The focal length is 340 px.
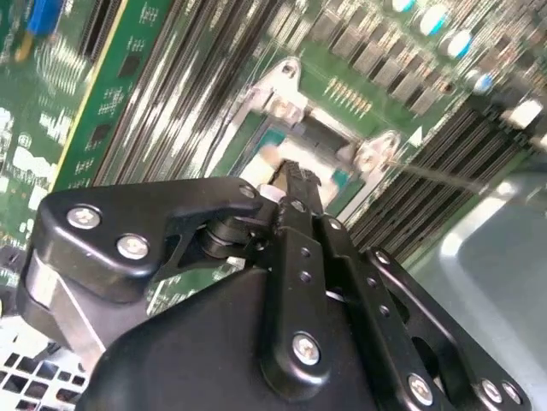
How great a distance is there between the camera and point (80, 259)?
63mm

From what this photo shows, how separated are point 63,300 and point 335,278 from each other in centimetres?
7.0

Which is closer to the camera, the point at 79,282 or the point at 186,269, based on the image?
the point at 79,282

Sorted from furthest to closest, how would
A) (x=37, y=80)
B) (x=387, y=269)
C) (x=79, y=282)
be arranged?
1. (x=37, y=80)
2. (x=387, y=269)
3. (x=79, y=282)

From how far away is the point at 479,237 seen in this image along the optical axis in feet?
0.558

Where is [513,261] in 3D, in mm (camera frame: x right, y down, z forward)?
(108, 26, 150)

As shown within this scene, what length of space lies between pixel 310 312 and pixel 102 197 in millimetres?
53

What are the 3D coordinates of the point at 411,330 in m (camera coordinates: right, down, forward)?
(0.042, 0.039, 0.102)

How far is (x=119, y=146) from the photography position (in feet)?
0.486

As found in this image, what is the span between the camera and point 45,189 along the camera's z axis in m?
0.163

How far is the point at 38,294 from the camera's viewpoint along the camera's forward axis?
0.228ft

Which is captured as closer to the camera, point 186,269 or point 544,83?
point 186,269

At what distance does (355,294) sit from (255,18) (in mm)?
105

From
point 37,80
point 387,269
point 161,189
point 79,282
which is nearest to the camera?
point 79,282

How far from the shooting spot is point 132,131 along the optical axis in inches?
5.73

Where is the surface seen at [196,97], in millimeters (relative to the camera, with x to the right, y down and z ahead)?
(-31, -44, 140)

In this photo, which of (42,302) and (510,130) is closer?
(42,302)

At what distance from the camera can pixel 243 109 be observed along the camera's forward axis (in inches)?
5.67

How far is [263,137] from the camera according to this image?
0.490 feet

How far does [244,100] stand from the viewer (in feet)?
0.467

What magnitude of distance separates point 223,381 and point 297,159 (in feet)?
0.367

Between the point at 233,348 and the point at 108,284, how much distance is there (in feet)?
0.088
